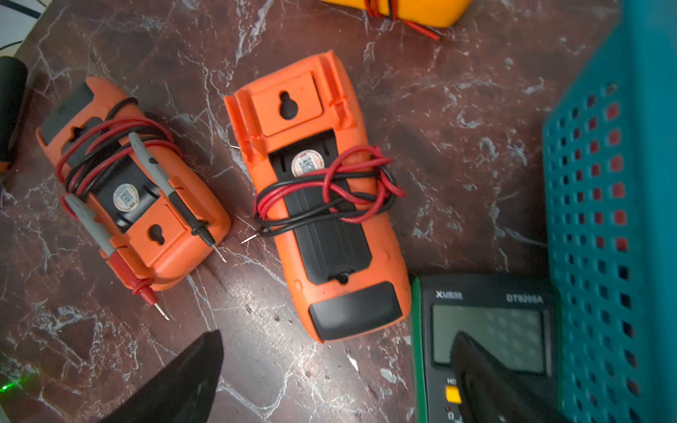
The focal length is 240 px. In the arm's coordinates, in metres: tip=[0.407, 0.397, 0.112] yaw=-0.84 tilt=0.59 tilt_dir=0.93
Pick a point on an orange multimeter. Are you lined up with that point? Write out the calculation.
Orange multimeter: pixel (294, 115)
Going straight down, the gripper lands at: (345, 306)
Offset right in the image ≈ -0.030 m
Offset up in the image ≈ 0.109 m
Image right, in the arm's axes = (cos(yaw), sin(yaw)) = (cos(-0.84), sin(-0.84)) = (0.667, -0.745)
Image up, in the arm's axes = (-sin(yaw), cos(yaw)) = (0.745, 0.667)
Move = offset right * image right + offset up * image up = -0.030 * (0.667, -0.745) + 0.109 * (0.745, 0.667) = (0.061, 0.095) m
Target = tip + move = (0.407, 0.397) + (0.061, 0.095) = (0.468, 0.492) m
Distance to move = sqrt(0.061^2 + 0.095^2) = 0.113 m
Lined up (within 0.02 m)? 0.113 >= 0.02, so no
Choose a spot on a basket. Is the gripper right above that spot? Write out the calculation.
Basket: pixel (610, 134)
Going straight down, the gripper lands at: (345, 306)
Offset right in the image ≈ 0.118 m
Offset up in the image ≈ 0.082 m
Image right, in the arm's axes = (cos(yaw), sin(yaw)) = (cos(-0.84), sin(-0.84)) = (0.667, -0.745)
Image up, in the arm's axes = (-sin(yaw), cos(yaw)) = (0.745, 0.667)
Move = offset right * image right + offset up * image up = 0.118 * (0.667, -0.745) + 0.082 * (0.745, 0.667) = (0.140, -0.033) m
Target = tip + move = (0.407, 0.397) + (0.140, -0.033) = (0.547, 0.364) m
Distance to move = sqrt(0.140^2 + (-0.033)^2) = 0.144 m
Lined up (within 0.02 m)? 0.144 >= 0.02, so no
